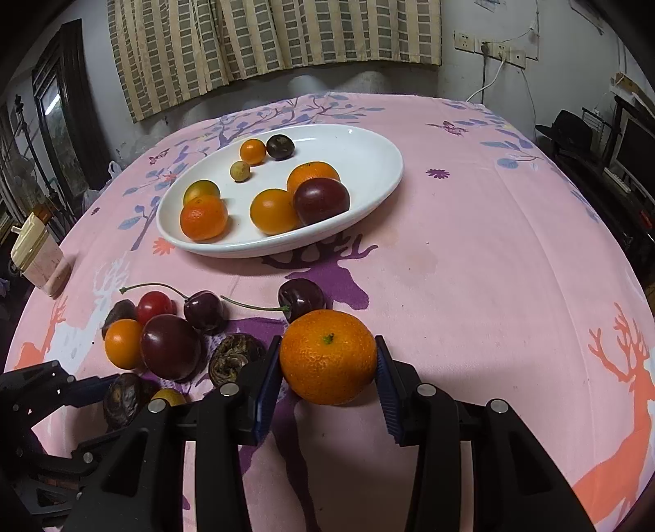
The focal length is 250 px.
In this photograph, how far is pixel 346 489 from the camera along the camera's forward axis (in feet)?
0.29

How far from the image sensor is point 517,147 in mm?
262

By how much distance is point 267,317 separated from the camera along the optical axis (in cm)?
15.7

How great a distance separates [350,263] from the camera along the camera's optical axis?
177mm

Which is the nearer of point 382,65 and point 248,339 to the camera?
point 248,339

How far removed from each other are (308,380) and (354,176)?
0.686 feet

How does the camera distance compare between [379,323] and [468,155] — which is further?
[468,155]

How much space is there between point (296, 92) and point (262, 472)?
1.13m

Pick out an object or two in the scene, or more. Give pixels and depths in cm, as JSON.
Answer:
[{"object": "round dimpled orange mandarin", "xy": [327, 356], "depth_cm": 9.5}, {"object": "table", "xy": [470, 262], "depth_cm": 16.0}, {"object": "white oval ceramic plate", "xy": [368, 163], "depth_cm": 25.0}]

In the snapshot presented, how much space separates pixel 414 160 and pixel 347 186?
10.0cm

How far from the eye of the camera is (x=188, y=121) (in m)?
0.91

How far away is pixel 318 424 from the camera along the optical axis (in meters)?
0.11

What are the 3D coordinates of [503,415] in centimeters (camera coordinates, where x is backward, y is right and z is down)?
(-5.8, 5.7, 4.4)

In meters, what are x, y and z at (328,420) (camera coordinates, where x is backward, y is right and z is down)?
(-0.114, 0.000, 0.072)

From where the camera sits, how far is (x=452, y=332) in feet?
0.43

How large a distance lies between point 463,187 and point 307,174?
6.14 inches

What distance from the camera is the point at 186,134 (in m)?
0.49

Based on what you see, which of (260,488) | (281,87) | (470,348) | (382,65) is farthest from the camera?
(281,87)
